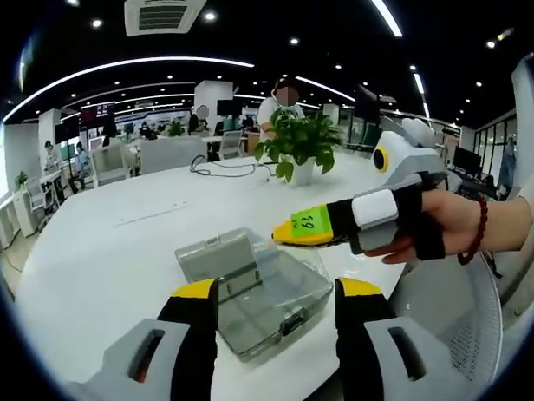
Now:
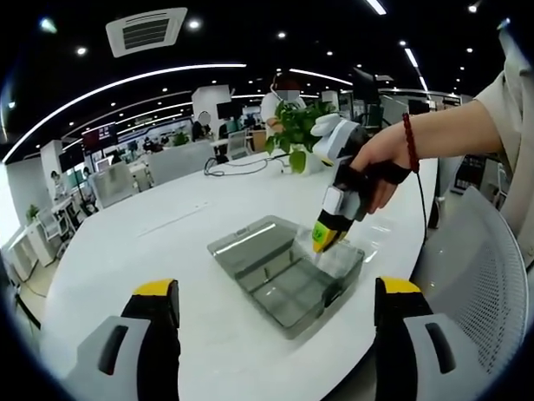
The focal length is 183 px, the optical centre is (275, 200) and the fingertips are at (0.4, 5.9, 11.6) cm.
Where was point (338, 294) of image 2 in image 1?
[299, 324]
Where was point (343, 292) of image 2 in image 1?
[305, 322]
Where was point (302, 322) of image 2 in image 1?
[257, 348]
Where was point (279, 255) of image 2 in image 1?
[244, 273]
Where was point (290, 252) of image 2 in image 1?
[257, 271]
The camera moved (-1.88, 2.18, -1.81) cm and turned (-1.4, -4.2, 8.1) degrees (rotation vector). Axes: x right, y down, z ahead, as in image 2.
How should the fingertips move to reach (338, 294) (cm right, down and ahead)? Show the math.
Same point in image 1: (299, 324)
Lens distortion: too large to triangulate
Depth: about 21.7 cm
Right of the camera: about 8.7 cm
Down from the camera: about 12.9 cm
From the fingertips = (right, down, depth) - fingertips = (8.7, 12.9, 21.7) - (0.4, 5.9, 11.6) = (8.3, 7.0, 10.1) cm
Between the fingers? no
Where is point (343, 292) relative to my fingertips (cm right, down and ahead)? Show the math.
Same point in image 1: (305, 322)
Lens distortion: too large to triangulate
Depth: about 23.0 cm
Right of the camera: about 10.0 cm
Down from the camera: about 13.4 cm
From the fingertips = (right, down, depth) - fingertips = (10.0, 13.4, 23.0) - (0.4, 5.9, 11.6) = (9.6, 7.5, 11.4) cm
Between the fingers? no
